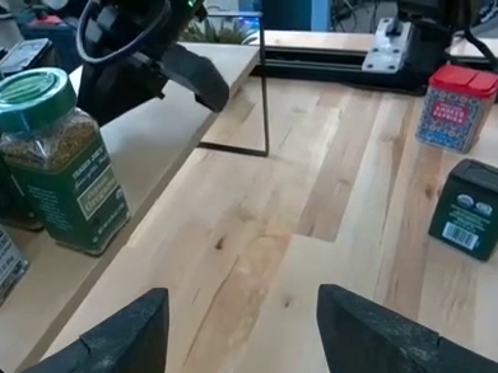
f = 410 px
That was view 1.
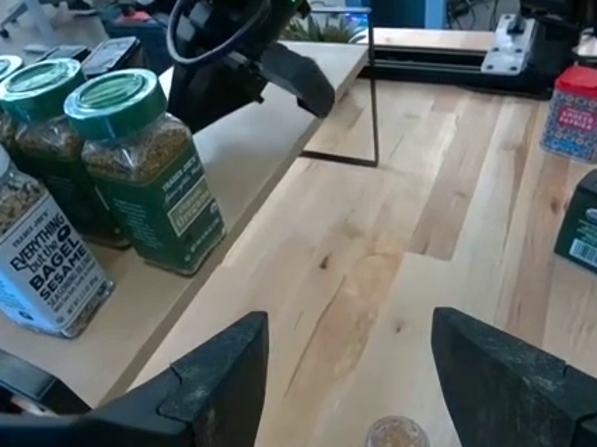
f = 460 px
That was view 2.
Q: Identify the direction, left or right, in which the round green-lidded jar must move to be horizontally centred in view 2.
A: right
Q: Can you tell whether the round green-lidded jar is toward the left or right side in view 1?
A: left
